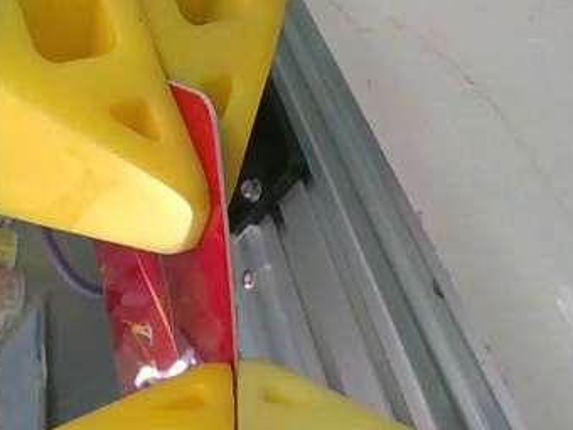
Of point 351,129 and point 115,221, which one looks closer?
point 115,221

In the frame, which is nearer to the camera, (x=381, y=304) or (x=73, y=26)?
(x=73, y=26)

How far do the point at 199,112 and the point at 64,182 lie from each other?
0.064ft

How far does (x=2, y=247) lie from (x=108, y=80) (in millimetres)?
716

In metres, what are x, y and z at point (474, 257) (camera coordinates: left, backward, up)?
(-0.074, -0.273, -0.016)

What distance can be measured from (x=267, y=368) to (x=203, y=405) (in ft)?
0.04

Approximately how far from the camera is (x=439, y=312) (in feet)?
0.92

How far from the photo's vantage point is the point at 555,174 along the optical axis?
0.25 m

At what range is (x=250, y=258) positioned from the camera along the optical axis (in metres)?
0.39

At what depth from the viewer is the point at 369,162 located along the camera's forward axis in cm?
33.1

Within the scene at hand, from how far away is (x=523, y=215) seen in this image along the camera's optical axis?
259mm

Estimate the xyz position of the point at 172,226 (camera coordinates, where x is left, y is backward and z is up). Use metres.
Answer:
(0.015, -0.084, -0.001)

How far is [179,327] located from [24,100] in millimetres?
50

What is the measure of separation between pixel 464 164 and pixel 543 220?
0.146 ft

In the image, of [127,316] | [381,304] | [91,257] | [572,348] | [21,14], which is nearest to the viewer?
[21,14]

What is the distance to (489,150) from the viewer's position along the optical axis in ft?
0.91

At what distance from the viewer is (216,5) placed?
0.308 ft

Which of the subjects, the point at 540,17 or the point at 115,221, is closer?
the point at 115,221

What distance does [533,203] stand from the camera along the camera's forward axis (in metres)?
0.26

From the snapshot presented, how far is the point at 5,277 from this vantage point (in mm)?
695

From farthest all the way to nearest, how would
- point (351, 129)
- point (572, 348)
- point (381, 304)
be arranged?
point (351, 129) → point (381, 304) → point (572, 348)

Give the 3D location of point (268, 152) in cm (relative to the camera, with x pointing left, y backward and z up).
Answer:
(1.1, -38.0, 3.6)

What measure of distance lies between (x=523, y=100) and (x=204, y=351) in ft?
0.68
